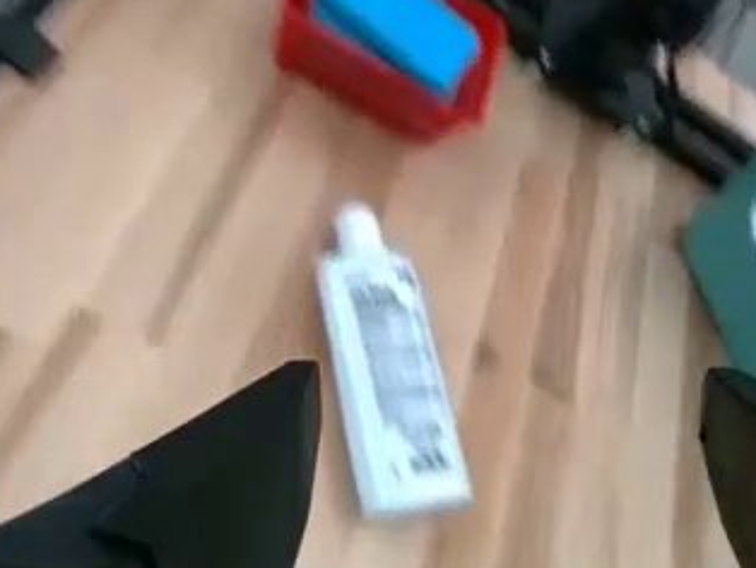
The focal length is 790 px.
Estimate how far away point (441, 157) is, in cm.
57.3
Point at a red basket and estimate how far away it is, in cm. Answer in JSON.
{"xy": [323, 56], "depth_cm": 51.1}
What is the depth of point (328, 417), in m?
0.438
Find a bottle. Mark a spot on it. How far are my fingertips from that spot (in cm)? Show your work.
Where the fingertips would meet: pixel (514, 398), depth ≈ 10.9 cm
Bottle: pixel (398, 415), depth ≈ 42.2 cm
Ahead = object depth − fingertip depth = 42.2 − 10.9 = 31.3 cm
Right of the fingertips ≈ -3.2 cm
Down from the fingertips ≈ 6.2 cm
Distance = √(ahead² + right² + down²) = √(31.3² + (-3.2)² + 6.2²) = 32.1 cm
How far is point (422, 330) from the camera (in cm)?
45.9
